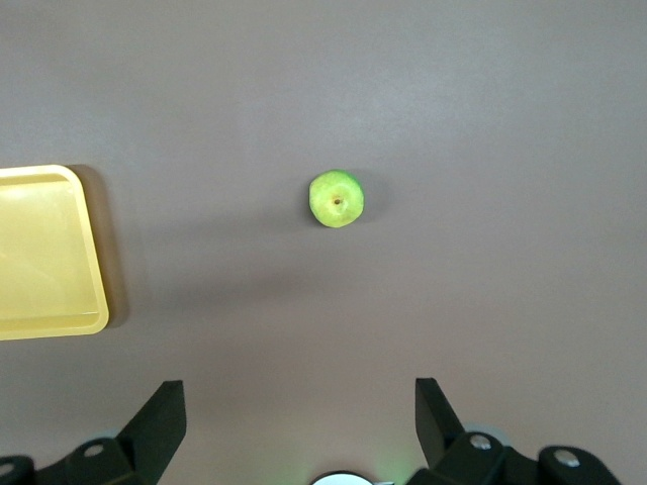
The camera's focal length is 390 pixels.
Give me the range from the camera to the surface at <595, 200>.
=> 57.5 centimetres
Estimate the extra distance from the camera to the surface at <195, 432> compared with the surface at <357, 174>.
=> 10.7 centimetres
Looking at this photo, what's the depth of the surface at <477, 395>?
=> 65.3 centimetres
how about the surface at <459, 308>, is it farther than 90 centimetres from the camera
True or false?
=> false
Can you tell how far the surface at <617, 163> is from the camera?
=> 56.2 centimetres
